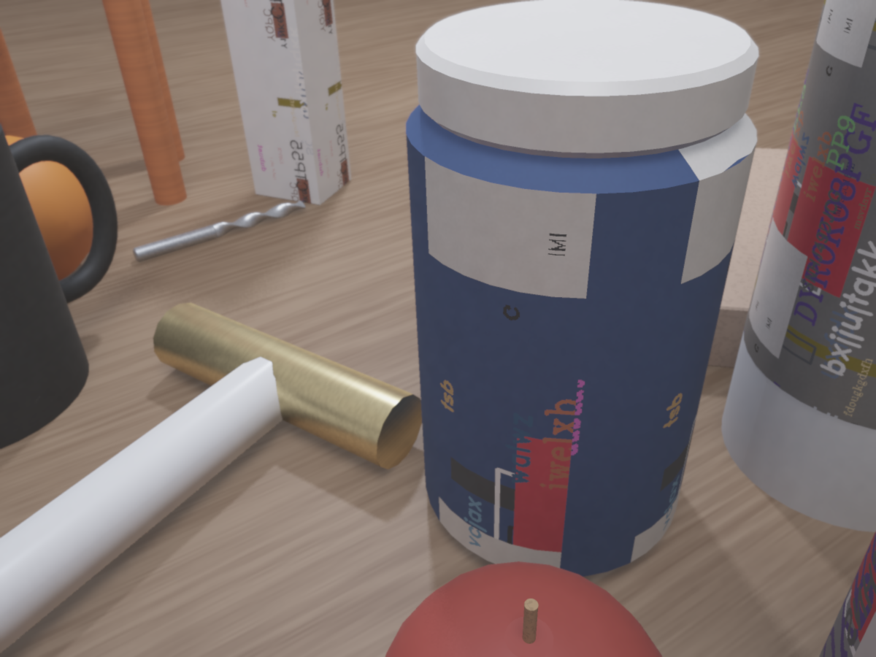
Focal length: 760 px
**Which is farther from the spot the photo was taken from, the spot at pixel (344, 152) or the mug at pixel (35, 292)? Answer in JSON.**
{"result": "spot at pixel (344, 152)"}

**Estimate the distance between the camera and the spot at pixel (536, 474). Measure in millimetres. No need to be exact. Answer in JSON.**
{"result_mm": 193}

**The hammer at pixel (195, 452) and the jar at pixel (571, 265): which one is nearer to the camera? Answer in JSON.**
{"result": "jar"}

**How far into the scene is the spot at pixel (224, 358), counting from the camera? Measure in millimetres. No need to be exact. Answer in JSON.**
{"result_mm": 277}

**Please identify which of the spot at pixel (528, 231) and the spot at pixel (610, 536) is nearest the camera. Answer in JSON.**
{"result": "spot at pixel (528, 231)"}

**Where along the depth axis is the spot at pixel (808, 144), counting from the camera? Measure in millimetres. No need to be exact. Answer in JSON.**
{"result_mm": 198}

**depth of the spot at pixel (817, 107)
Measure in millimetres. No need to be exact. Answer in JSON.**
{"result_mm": 193}

